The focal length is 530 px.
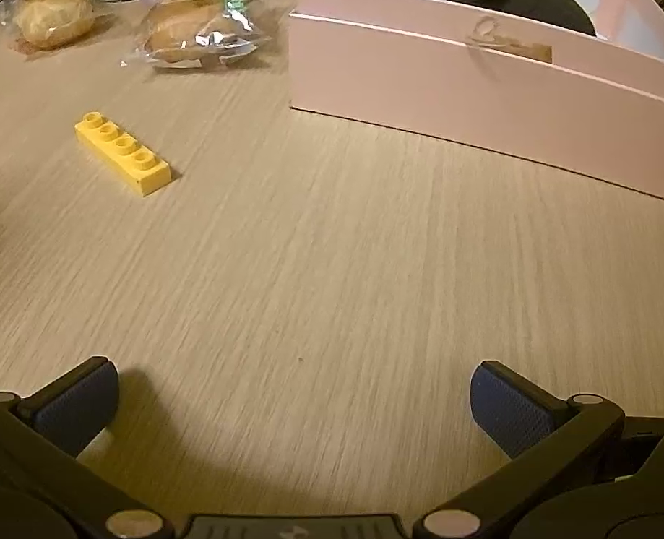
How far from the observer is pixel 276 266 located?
19.2 centimetres

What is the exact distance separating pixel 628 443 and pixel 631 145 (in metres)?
0.193

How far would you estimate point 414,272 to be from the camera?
195 mm

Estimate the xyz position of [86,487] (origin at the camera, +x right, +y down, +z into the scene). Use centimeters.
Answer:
(-3.1, 2.9, 6.2)

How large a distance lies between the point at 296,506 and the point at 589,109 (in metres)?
0.204

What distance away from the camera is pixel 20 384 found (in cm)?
15.0

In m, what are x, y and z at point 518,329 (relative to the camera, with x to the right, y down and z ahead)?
(0.065, 0.021, 0.181)

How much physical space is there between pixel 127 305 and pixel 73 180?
7.9 centimetres

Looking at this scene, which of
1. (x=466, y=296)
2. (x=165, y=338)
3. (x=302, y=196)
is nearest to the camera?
(x=165, y=338)

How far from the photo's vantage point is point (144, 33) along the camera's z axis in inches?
10.72

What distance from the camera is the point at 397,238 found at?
20.6 cm

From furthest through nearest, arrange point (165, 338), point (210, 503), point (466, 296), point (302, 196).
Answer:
point (302, 196), point (466, 296), point (165, 338), point (210, 503)

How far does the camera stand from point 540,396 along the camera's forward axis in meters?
0.106

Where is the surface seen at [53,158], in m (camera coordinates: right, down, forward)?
(-0.130, -0.052, 0.229)

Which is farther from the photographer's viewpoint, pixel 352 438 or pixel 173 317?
pixel 173 317

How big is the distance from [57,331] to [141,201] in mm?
68

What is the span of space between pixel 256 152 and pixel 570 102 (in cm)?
14.5

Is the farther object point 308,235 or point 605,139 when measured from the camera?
point 605,139

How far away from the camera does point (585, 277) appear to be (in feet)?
0.655

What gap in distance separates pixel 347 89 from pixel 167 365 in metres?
0.157

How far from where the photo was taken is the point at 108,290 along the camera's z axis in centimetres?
17.9

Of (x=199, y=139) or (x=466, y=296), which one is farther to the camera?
(x=199, y=139)

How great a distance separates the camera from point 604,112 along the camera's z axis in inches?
8.65
